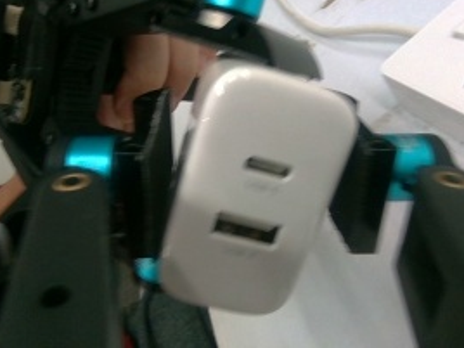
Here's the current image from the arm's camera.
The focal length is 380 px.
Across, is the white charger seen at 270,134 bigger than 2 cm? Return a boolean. true
